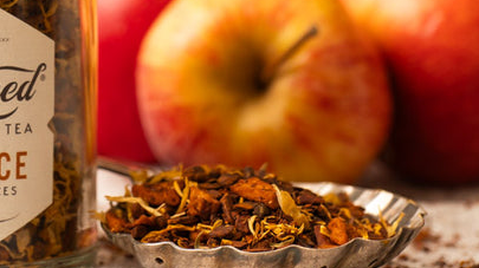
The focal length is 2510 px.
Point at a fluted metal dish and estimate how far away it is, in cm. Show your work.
Pixel: (285, 261)
Opposite edges: (140, 266), (422, 223)
Apparent span = sqrt((422 - 140)^2 + (266 - 223)^2) = 285 px
True span: about 6.3 cm
Depth = focal length * true span / apparent span = 2510 * 6.3 / 285 = 55.5 cm
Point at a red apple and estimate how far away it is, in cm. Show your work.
Pixel: (264, 79)
Opposite edges: (143, 45), (390, 115)
Apparent span = sqrt((390 - 143)^2 + (115 - 45)^2) = 257 px
True span: about 6.3 cm
Depth = focal length * true span / apparent span = 2510 * 6.3 / 257 = 61.5 cm
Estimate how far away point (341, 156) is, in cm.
62.1
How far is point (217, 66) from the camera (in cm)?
61.8
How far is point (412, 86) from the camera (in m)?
0.641
